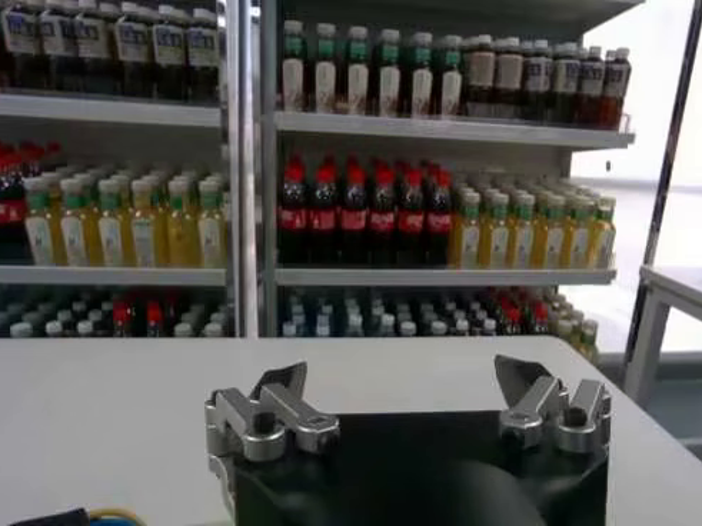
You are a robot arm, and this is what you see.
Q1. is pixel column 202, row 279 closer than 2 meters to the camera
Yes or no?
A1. Yes

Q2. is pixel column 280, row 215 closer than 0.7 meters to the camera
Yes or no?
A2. No

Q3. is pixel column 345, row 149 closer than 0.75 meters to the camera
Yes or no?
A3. No

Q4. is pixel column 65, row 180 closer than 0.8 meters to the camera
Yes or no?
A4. No

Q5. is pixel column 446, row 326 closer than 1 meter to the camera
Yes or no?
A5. No

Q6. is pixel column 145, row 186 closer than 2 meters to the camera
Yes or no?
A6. Yes

